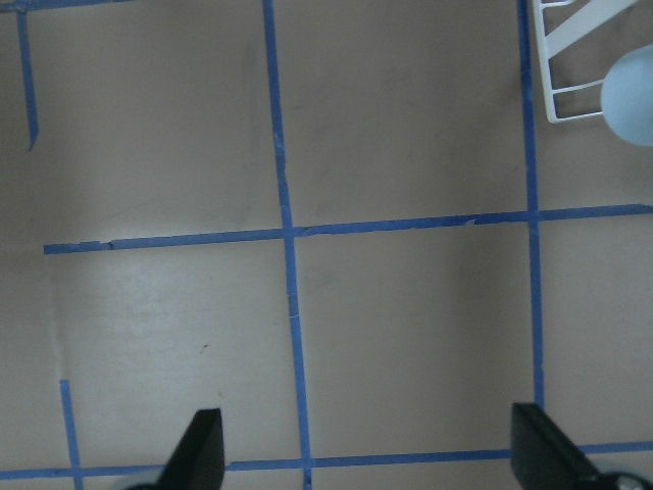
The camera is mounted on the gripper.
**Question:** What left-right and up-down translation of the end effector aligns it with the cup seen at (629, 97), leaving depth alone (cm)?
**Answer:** right 22.2 centimeters / up 14.9 centimeters

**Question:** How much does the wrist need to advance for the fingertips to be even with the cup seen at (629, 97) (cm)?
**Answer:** 22.7 centimeters

